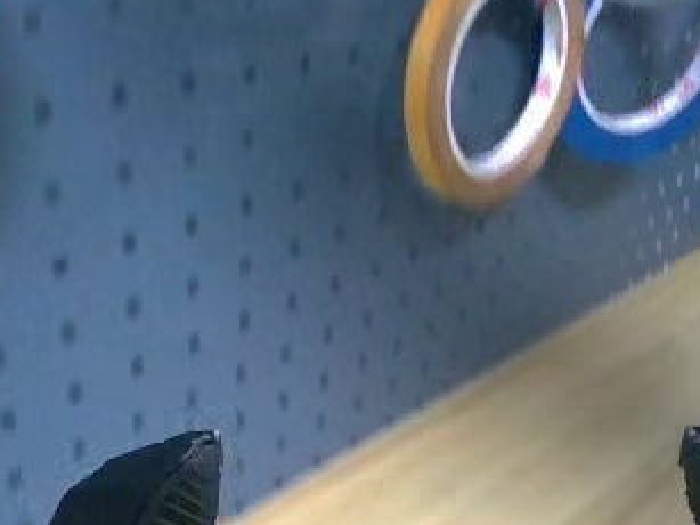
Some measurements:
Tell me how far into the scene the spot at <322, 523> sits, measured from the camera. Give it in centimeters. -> roughly 38.1 centimeters
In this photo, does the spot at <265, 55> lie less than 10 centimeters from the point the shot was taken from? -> no
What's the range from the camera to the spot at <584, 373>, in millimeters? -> roughly 489 millimeters
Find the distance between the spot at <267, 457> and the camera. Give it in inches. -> roughly 14.9 inches
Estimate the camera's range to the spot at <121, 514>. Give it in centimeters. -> roughly 7.6 centimeters
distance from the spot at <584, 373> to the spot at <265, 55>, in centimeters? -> roughly 27.7 centimeters
